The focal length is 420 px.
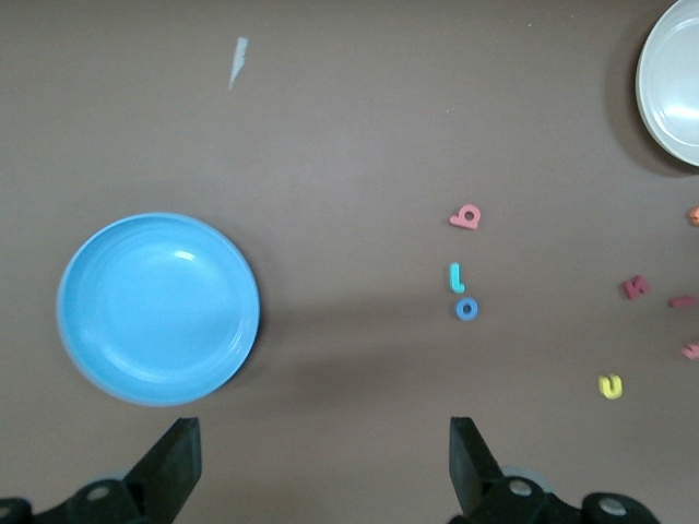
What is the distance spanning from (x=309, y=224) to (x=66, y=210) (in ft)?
0.83

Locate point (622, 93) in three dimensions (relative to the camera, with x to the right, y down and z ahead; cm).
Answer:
(30.8, -19.9, 48.0)

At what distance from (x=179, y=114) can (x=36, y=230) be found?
0.628 ft

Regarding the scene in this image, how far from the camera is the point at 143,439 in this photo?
458 mm

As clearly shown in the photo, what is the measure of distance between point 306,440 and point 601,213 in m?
0.43

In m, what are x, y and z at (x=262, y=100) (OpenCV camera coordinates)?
(-0.096, -0.176, 0.447)

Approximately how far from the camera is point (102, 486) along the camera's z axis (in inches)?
4.12

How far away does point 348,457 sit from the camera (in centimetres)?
48.0

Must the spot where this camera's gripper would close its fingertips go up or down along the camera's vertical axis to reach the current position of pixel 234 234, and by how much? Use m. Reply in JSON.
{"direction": "up", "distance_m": 0.097}

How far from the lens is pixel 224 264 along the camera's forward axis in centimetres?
44.4

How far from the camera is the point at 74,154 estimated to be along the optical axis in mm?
434

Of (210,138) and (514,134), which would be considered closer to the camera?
(210,138)

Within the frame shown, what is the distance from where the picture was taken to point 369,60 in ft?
1.49

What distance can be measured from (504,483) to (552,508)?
0.040 ft

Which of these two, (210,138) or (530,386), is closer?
(210,138)

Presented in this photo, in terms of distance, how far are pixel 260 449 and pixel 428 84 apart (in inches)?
17.49

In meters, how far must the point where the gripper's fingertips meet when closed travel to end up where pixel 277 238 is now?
0.32

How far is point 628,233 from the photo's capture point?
0.49 m

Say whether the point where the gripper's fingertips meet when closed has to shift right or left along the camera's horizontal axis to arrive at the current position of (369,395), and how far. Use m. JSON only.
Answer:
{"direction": "right", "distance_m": 0.029}

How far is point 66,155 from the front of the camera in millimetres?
433

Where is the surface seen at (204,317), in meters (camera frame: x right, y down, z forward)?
(-0.158, 0.054, 0.450)

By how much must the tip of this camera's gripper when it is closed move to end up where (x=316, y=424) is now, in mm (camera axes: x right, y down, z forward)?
(-31, 115, 311)

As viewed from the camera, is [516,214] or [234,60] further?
[516,214]

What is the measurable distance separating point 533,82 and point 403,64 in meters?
0.15

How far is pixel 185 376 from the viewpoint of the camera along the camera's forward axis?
44.8 cm
